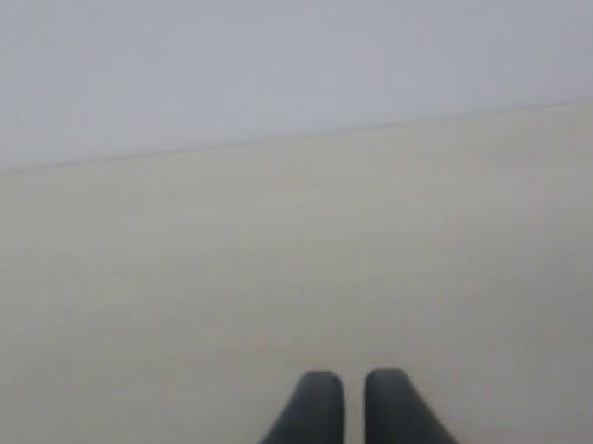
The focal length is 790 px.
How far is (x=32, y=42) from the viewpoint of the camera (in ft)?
2.178

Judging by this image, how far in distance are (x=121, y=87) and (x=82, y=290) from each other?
8.74 inches

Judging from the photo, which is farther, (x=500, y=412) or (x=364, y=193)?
(x=364, y=193)

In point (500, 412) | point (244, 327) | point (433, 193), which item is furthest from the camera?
point (433, 193)

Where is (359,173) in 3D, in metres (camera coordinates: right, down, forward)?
(0.049, -0.037, 0.611)

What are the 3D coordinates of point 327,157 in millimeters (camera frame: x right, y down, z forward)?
(26, -52, 645)

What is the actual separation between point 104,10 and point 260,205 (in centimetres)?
20.5

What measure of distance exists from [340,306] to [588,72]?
0.331 m

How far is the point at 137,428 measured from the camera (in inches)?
15.87

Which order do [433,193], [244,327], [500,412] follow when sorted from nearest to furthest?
1. [500,412]
2. [244,327]
3. [433,193]

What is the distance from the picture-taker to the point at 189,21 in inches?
25.34

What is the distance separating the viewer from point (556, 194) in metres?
0.539

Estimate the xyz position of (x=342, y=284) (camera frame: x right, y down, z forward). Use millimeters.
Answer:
(28, 39, 485)

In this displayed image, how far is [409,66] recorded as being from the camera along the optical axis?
651 mm

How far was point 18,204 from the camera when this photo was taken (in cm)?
65.9

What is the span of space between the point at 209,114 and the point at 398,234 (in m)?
0.242

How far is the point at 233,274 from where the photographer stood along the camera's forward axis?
515 millimetres

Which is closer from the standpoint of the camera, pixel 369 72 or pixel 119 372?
pixel 119 372

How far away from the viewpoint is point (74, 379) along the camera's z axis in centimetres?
44.7

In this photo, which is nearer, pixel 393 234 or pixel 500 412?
pixel 500 412

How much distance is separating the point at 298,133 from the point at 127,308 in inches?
10.11

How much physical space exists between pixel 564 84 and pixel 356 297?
0.307 m

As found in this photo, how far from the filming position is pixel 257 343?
0.448 meters
